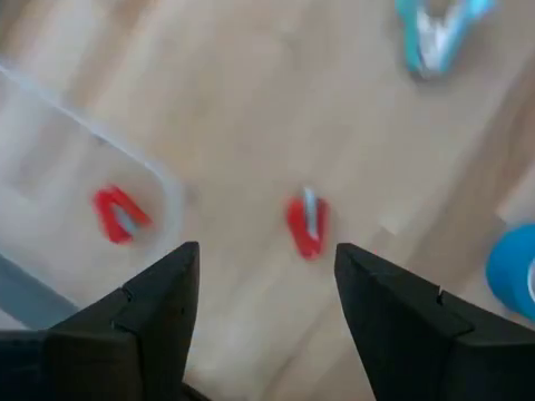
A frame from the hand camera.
Q1. How close are the fingertips to the dark blue tape roll at (529, 241), distance-wise? Roughly is fine. Don't use digits.
A1. Twenty centimetres

Q2. fingers to the teal staple remover at (436, 33) how far
Roughly is fine. Don't use digits.
A2. Twenty centimetres

